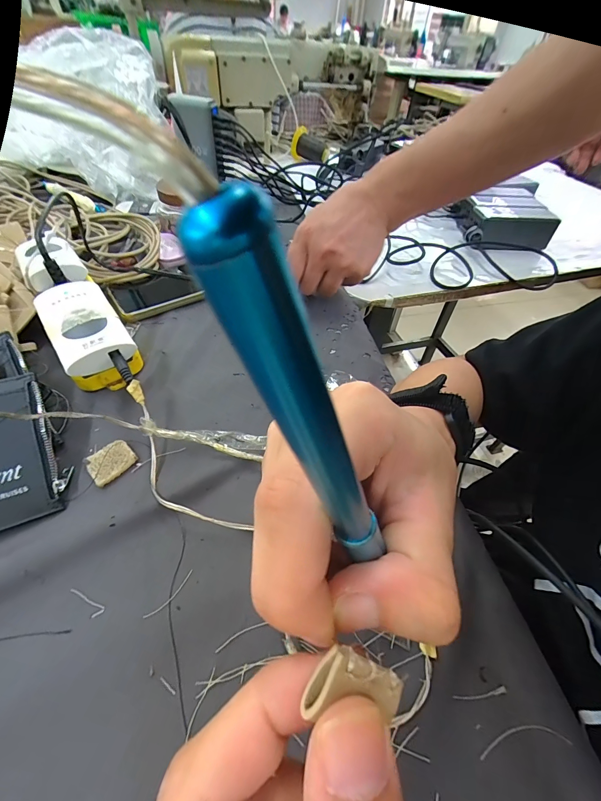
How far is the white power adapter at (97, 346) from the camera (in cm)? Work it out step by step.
Edge pixels: (63, 283), (106, 371)
Real size ~ 8.3 cm
Size in pixels = sqrt((106 - 63)**2 + (371 - 283)**2) = 98 px
Focal length ~ 330 px
Depth = focal length * real size / size in pixels = 330 * 8.3 / 98 = 27.9 cm
